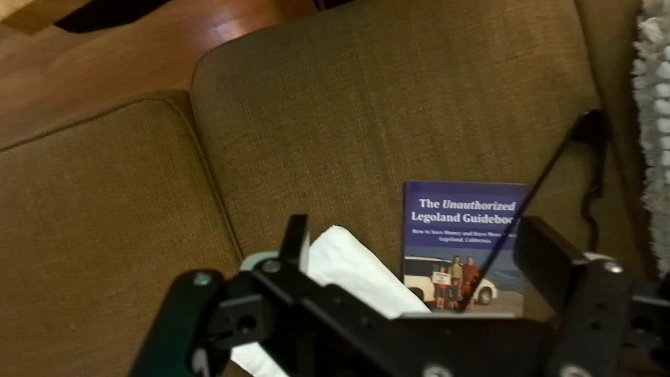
(1) I'd like to know which is nearer the camera: pixel [20, 122] or pixel [267, 315]. Return JSON.
Solution: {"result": "pixel [267, 315]"}
(2) I'd like to know which is nearer the camera: pixel [389, 300] or pixel [246, 336]. Return JSON.
Solution: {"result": "pixel [246, 336]"}
(3) Find the distance between pixel [134, 310] and the camera. In centimeters, please. Return JSON.
Solution: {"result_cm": 56.2}
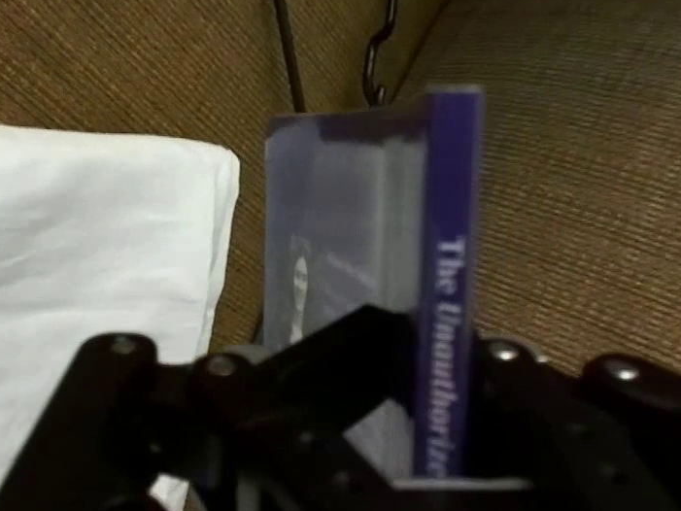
(4) I'd like to know which is nearer the camera: pixel [212, 463] or pixel [200, 273]. Return JSON.
Solution: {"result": "pixel [212, 463]"}
(5) I'd like to know which is nearer the camera: pixel [129, 374] or pixel [390, 65]. Return JSON.
Solution: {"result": "pixel [129, 374]"}
(6) Find the distance between pixel [123, 320] and the camera. In centimeters, please. Return JSON.
Solution: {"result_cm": 32.2}
